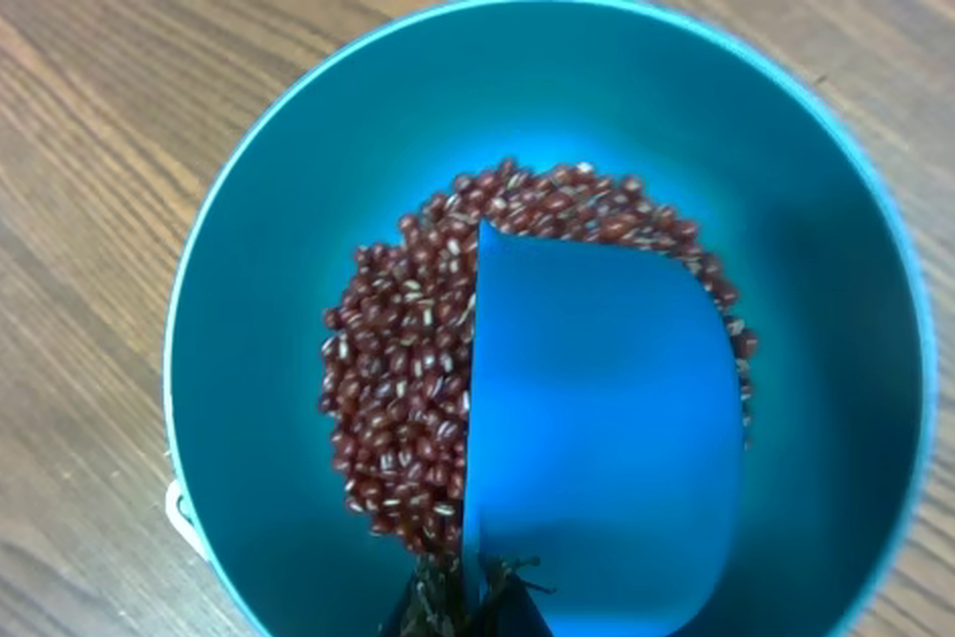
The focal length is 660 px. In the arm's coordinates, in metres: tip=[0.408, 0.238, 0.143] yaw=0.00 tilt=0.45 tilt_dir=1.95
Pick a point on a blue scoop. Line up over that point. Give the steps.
Blue scoop: at (610, 445)
Going straight down, the gripper lands at: (553, 449)
Offset right in the image ≈ 0.018 m
Offset up in the image ≈ 0.022 m
Image right, in the arm's axes = (cos(yaw), sin(yaw)) = (cos(0.00), sin(0.00)) = (1.000, 0.000)
Image up, in the arm's axes = (-sin(yaw), cos(yaw)) = (0.000, 1.000)
Move = offset right × image right + offset up × image up = 0.018 × (1.000, 0.000) + 0.022 × (0.000, 1.000) = (0.018, 0.022) m
New position = tip + move = (0.408, 0.238) + (0.018, 0.022) = (0.426, 0.260) m
Distance to move = √(0.018² + 0.022²) = 0.028 m
Lined up already (within 0.02 m)? 0.028 ≥ 0.02, so no
